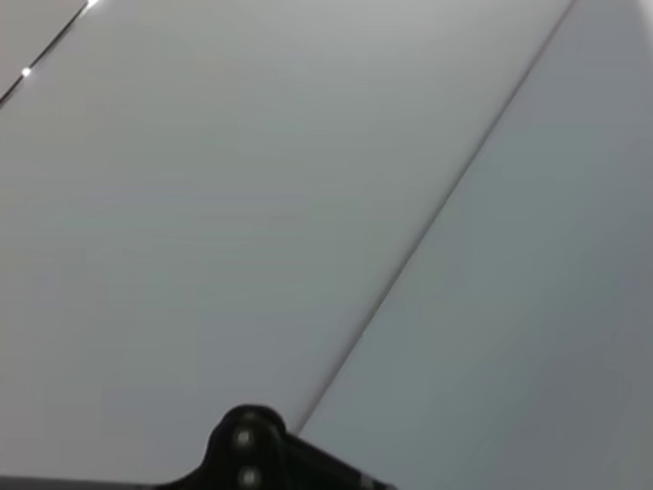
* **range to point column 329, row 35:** 37.2 inches.
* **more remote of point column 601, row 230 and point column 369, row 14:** Point column 369, row 14.
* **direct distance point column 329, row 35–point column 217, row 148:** 6.1 inches.
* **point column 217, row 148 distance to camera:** 34.7 inches.
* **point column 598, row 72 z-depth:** 37.8 inches.
